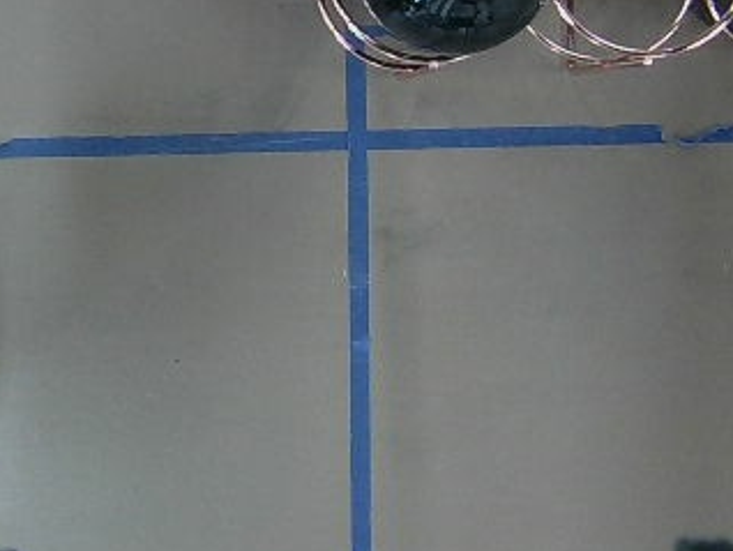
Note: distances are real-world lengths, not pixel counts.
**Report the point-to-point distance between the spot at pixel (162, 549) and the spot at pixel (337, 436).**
10.6 centimeters

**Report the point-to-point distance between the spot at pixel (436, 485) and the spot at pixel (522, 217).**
14.2 centimeters

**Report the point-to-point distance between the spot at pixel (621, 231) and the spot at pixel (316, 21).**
18.6 centimeters

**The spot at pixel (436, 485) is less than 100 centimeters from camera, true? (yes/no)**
Yes

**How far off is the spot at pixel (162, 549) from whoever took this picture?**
55.2 centimeters

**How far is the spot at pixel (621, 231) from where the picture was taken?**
55.6 centimeters

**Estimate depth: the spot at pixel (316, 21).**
52.7 centimeters

